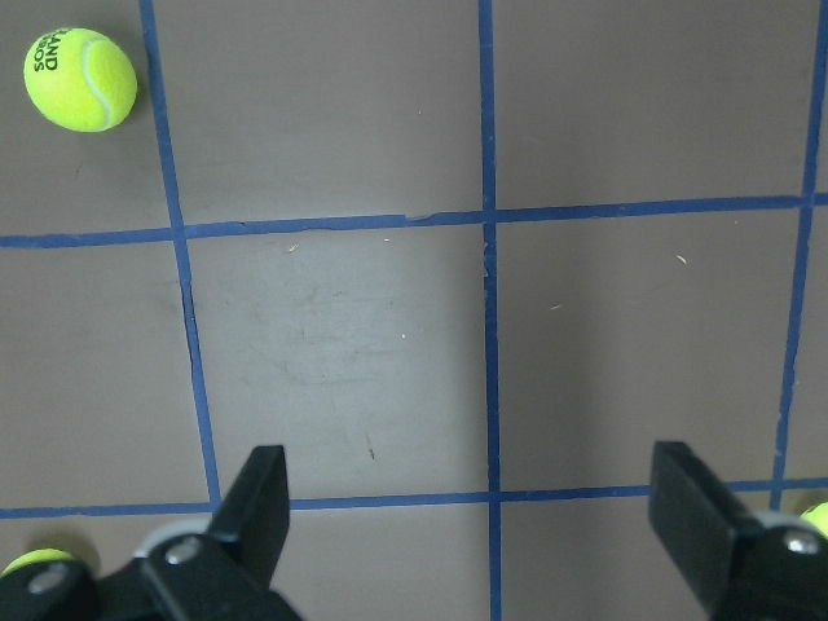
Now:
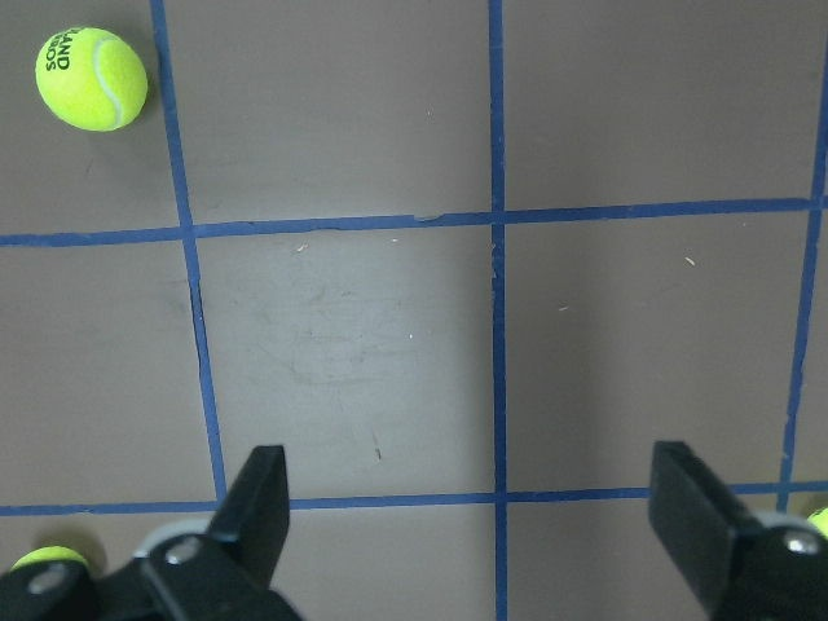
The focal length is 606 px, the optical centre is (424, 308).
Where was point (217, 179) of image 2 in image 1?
[208, 179]
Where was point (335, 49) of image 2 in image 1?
[325, 49]
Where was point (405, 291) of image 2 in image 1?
[397, 291]
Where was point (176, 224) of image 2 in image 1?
[167, 225]
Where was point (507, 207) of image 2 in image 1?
[499, 206]
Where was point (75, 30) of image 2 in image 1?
[63, 31]
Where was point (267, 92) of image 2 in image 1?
[257, 92]
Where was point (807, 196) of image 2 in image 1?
[798, 193]
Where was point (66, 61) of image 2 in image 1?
[54, 62]
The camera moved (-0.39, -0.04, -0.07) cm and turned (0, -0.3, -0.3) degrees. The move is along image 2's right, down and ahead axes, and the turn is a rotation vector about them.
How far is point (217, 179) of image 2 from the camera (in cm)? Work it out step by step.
In image 1: (208, 179)
Lens distortion: small
Corrected for the turn = (208, 179) rotated by (0, 0.3, 0.3) degrees = (212, 178)
Disparity in x = 212 - 217 = -5 px, too small to triangulate
Depth by eye ≈ 45.7 cm
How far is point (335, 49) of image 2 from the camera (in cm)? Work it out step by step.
In image 1: (325, 49)
Lens distortion: small
Corrected for the turn = (325, 49) rotated by (0, 0.3, 0.3) degrees = (330, 49)
Disparity in x = 330 - 335 = -5 px, too small to triangulate
Depth by eye ≈ 43.4 cm
